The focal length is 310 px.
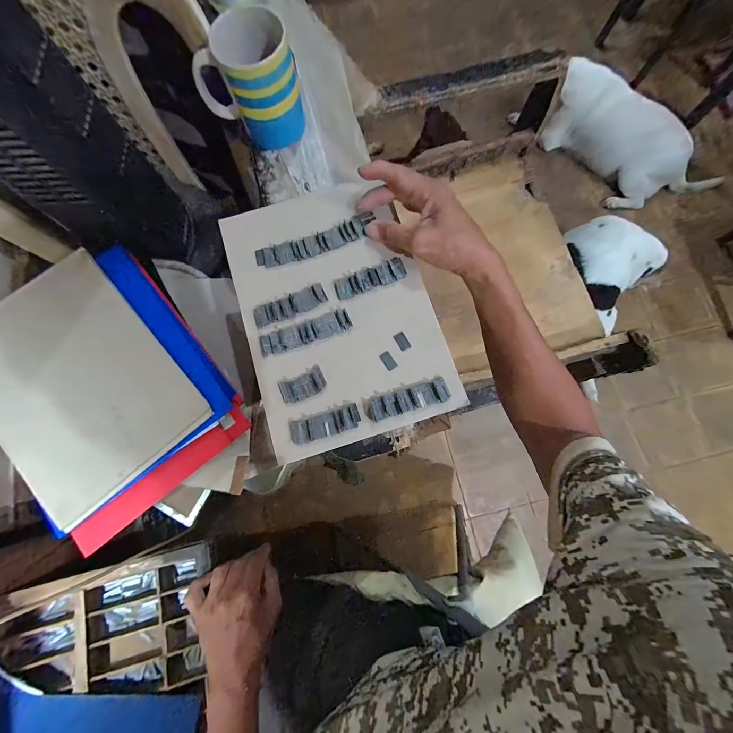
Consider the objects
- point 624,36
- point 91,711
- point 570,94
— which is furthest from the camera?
point 624,36

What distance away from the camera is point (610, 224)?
85.2 cm

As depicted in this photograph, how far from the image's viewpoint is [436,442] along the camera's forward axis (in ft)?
3.411

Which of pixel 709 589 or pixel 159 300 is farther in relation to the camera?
pixel 159 300

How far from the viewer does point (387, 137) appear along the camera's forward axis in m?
1.123

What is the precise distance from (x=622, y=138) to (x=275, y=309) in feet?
4.457

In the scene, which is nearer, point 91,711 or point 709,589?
point 709,589

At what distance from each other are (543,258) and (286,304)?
2.524ft

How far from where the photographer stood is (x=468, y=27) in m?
1.421

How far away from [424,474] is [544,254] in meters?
0.728

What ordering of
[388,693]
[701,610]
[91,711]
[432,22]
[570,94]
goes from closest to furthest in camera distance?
[701,610] → [388,693] → [91,711] → [570,94] → [432,22]

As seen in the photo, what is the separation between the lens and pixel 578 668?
0.659 feet

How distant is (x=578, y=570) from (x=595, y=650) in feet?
0.181

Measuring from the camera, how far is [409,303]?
344mm

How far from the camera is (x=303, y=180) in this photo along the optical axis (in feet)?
1.273

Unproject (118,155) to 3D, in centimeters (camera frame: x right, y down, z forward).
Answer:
(-30.4, -25.9, 38.1)

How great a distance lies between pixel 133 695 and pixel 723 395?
1.758 metres

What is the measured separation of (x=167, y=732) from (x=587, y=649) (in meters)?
0.513

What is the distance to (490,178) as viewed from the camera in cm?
83.1

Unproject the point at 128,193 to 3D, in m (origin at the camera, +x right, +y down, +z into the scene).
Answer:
(-0.310, -0.225, 0.403)

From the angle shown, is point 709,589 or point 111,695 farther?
point 111,695

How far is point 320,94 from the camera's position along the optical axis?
0.443m

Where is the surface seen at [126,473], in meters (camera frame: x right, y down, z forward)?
(-0.288, 0.128, 0.372)
